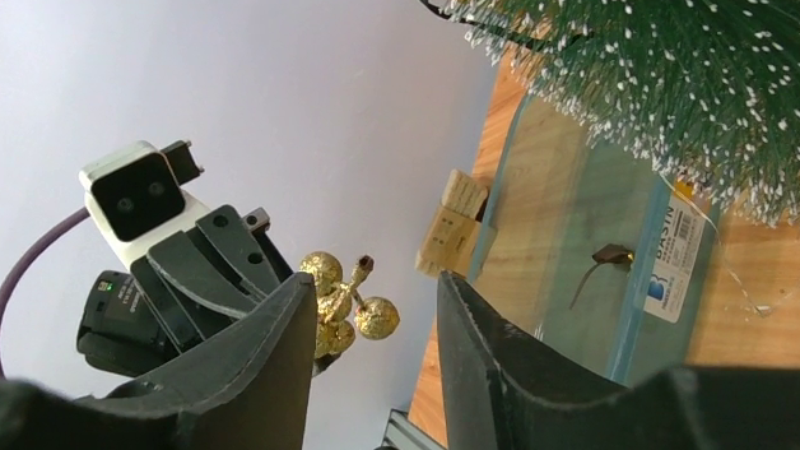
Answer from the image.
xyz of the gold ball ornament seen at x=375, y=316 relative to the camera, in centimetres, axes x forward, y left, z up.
[17.0, 0.0, -2.9]
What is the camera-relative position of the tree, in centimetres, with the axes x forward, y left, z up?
[12.1, -7.9, 4.3]
